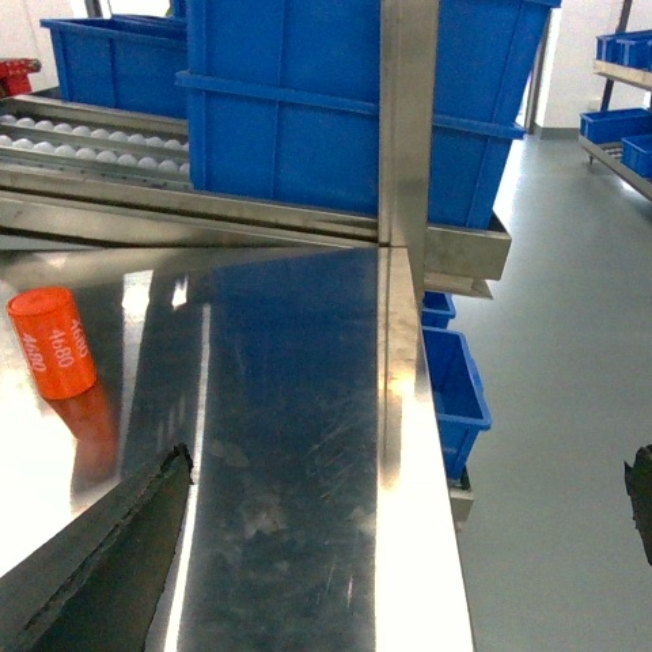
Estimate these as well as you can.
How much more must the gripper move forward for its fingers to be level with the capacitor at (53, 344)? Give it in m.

0.282 m

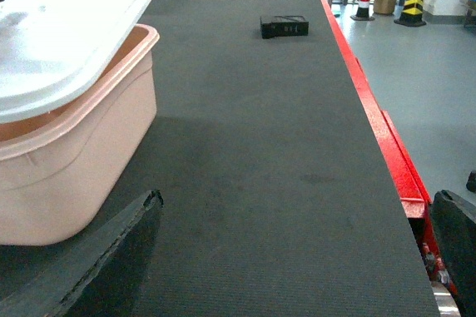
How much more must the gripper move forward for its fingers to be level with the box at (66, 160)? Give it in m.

0.156 m

